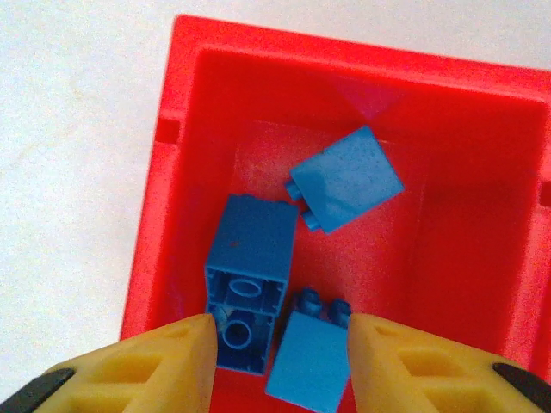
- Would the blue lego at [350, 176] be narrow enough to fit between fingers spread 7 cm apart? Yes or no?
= yes
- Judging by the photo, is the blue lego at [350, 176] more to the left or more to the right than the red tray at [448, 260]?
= left
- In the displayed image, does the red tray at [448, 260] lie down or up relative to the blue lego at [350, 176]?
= down
